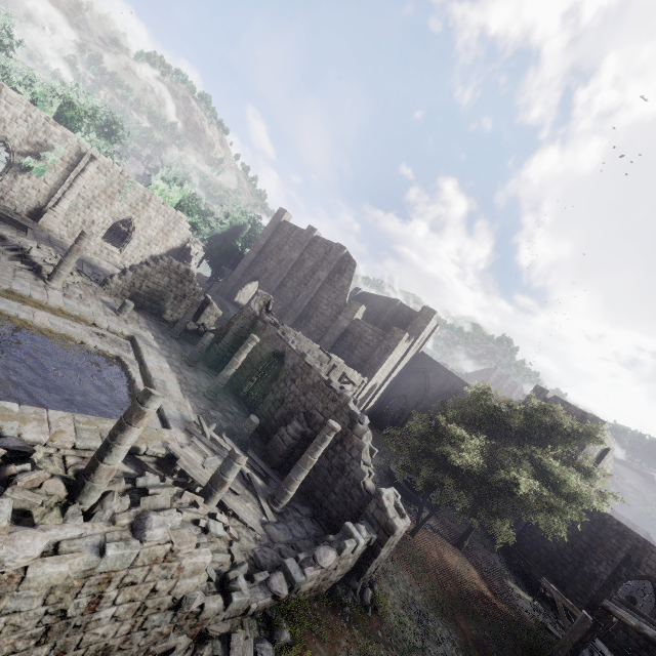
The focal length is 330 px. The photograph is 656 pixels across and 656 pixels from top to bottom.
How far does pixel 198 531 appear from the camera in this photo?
846cm

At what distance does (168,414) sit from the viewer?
1277 centimetres

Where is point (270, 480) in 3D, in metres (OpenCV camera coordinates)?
(-2.50, 6.56, 14.13)

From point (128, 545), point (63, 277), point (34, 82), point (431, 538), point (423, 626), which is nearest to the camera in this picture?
point (128, 545)

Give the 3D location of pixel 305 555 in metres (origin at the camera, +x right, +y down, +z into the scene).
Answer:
(-0.68, 6.99, 10.10)

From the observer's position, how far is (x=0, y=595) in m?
3.95

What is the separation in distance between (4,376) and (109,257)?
855 inches

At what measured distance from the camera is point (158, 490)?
345 inches

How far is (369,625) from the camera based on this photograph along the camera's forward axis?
11328 millimetres

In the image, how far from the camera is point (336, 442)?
14.8m

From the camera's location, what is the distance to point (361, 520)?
1273 cm

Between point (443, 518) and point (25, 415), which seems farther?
point (443, 518)

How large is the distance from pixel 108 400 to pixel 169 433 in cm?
273

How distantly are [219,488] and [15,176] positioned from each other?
27.3 metres

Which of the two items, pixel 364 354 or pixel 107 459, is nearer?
pixel 107 459

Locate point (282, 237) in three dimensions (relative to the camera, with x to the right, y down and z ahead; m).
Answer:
(-5.14, -10.22, 36.94)

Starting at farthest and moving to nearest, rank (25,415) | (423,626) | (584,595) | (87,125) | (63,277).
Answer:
(87,125)
(584,595)
(63,277)
(423,626)
(25,415)

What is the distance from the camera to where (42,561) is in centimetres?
420

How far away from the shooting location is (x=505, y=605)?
18859mm

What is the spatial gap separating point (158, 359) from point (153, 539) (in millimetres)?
12538

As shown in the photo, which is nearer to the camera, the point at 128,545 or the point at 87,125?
the point at 128,545

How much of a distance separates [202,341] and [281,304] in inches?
628

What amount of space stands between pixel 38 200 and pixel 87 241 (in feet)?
41.5
